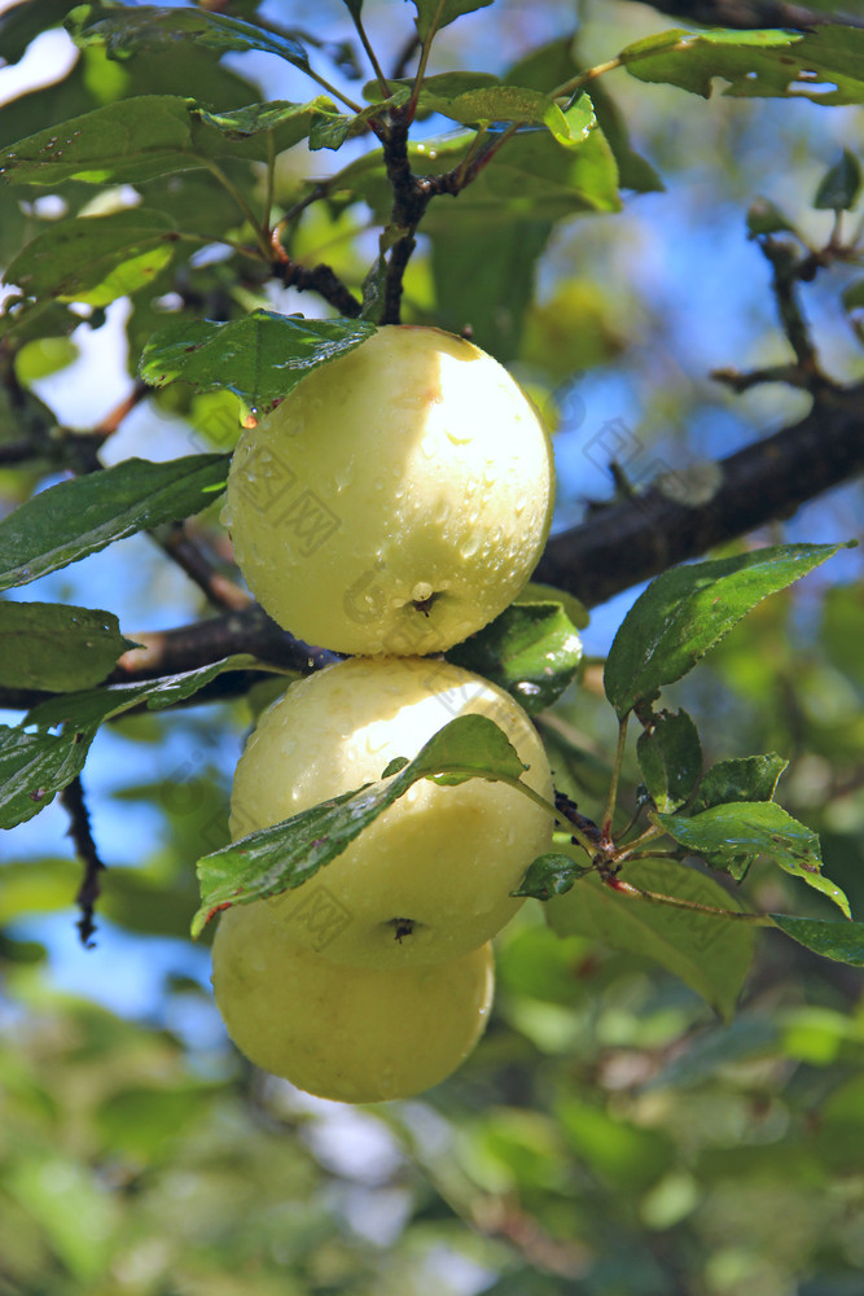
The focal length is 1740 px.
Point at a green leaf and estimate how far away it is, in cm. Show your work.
Position in the image: (347, 819)
Edge pixels: (192, 923), (503, 734)
Size in pixels = sqrt((503 - 192)^2 + (923 - 734)^2) = 364 px
Physical size: about 6.8 cm
Depth = focal length * physical size / size in pixels = 1740 * 6.8 / 364 = 32.5 cm
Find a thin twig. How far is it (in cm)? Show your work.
Position in the image: (86, 857)
Edge pixels: (74, 778), (92, 948)
Size in pixels = sqrt((92 - 74)^2 + (948 - 778)^2) = 171 px
Physical size: about 4.8 cm
Depth = focal length * physical size / size in pixels = 1740 * 4.8 / 171 = 48.8 cm
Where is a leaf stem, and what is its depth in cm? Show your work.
Position in the image: (687, 903)
Edge pixels: (604, 881), (773, 924)
Size in pixels = sqrt((773 - 604)^2 + (924 - 881)^2) = 174 px
Physical size: about 3.7 cm
Depth = focal length * physical size / size in pixels = 1740 * 3.7 / 174 = 37.0 cm
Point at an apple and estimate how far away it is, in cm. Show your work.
Position in the image: (391, 497)
Edge pixels: (270, 613), (513, 380)
Size in pixels = sqrt((513 - 270)^2 + (613 - 380)^2) = 337 px
Physical size: about 7.1 cm
Depth = focal length * physical size / size in pixels = 1740 * 7.1 / 337 = 36.7 cm
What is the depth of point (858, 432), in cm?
58.2
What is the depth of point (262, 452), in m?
0.37
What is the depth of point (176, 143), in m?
0.41
